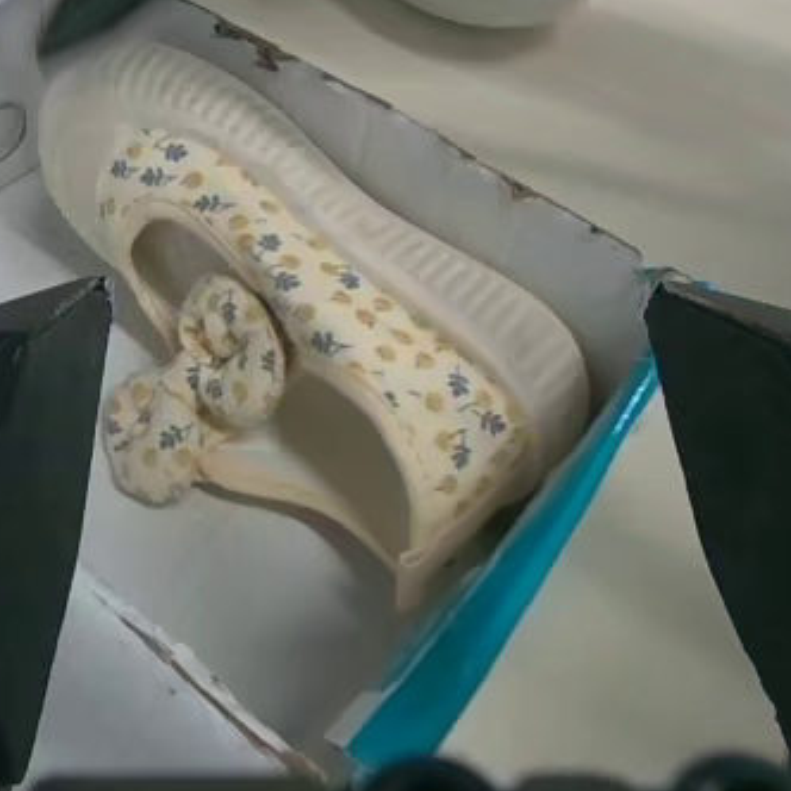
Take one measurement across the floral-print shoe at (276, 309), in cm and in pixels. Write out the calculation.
Actual size: about 9.6 cm
Edges: (140, 496), (363, 193)
Size in the image = sqrt((363 - 140)^2 + (496 - 193)^2) = 376 px
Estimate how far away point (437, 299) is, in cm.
22.6
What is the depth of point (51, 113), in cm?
25.7
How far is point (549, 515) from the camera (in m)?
0.164
